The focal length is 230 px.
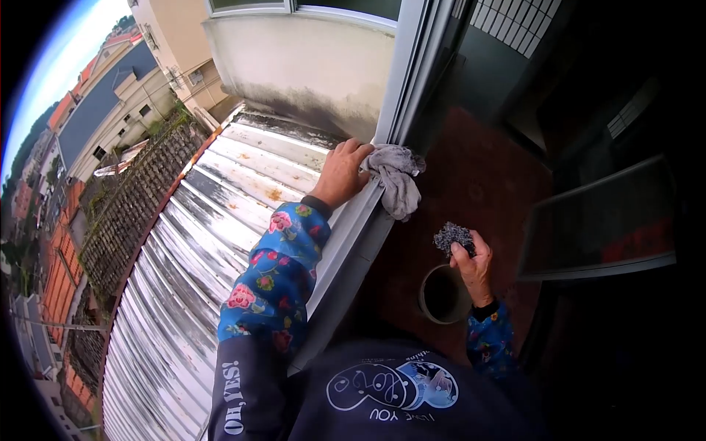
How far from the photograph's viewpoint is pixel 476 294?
328mm

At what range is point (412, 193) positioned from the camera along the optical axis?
1.509ft

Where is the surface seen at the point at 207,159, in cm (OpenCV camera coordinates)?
(-140.0, -68.3, 194.8)

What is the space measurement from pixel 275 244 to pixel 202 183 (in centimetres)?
206.7

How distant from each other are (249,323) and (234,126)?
2447 mm

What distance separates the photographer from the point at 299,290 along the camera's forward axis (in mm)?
301

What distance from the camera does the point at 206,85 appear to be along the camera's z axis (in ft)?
11.132

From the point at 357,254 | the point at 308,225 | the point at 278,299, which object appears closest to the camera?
the point at 278,299

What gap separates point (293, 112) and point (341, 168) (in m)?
1.702

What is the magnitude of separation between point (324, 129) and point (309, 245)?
1.783 m

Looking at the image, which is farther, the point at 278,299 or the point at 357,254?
the point at 357,254

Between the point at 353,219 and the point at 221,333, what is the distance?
1.130 ft

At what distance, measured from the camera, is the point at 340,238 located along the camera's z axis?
1.544ft

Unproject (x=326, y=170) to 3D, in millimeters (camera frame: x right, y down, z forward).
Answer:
(-30, -95, 380)

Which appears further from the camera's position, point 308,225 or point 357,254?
point 357,254

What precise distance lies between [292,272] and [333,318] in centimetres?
20.3

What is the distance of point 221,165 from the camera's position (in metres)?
1.907

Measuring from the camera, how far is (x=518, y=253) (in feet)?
4.271

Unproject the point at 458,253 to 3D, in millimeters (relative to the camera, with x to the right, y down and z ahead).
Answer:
(184, 43, 333)

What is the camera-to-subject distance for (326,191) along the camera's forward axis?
35.2 cm

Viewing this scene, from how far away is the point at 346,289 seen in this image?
1.509 ft

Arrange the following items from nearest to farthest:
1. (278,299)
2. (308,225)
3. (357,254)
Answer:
(278,299) → (308,225) → (357,254)
